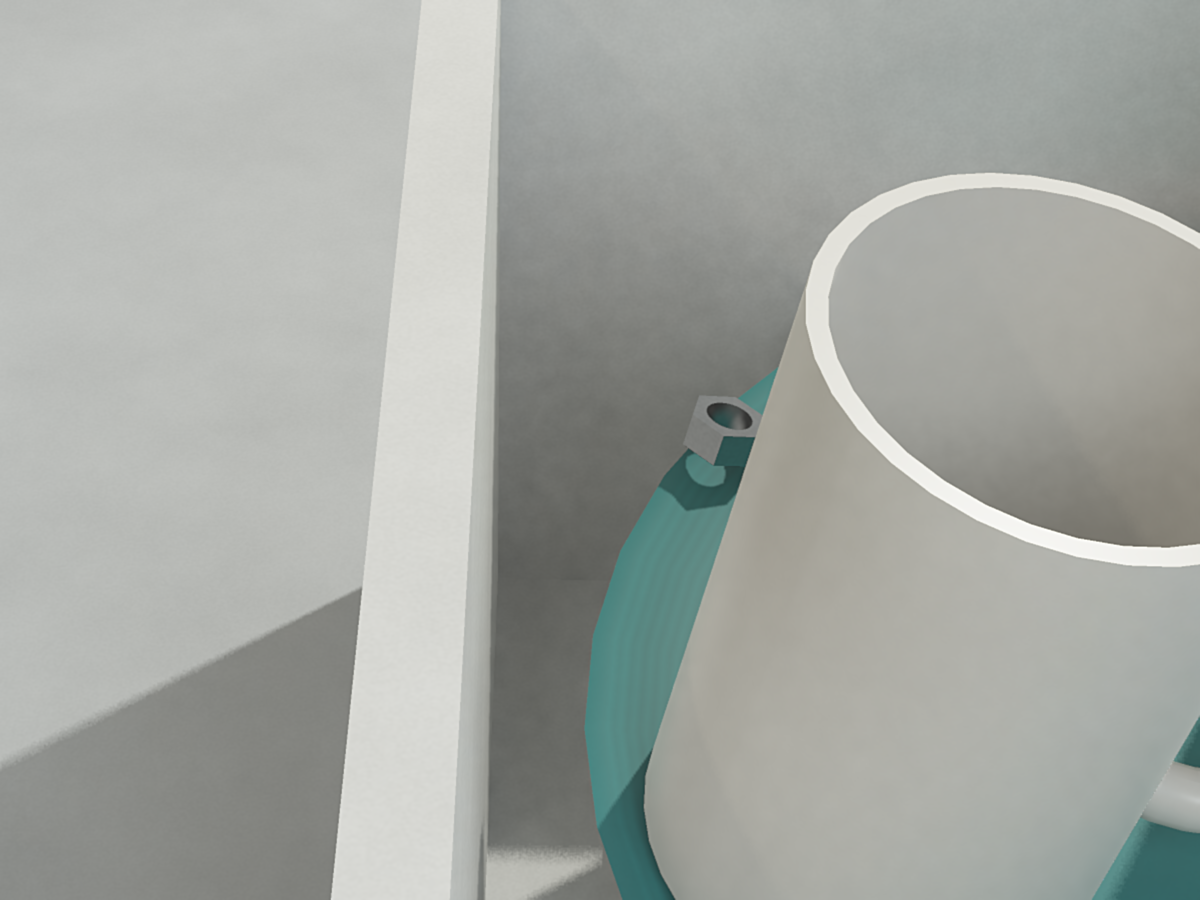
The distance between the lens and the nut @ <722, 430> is 0.431 m.
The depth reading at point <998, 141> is 0.478 m.
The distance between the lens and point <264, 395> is 0.608 m.
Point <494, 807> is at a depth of 0.503 m.
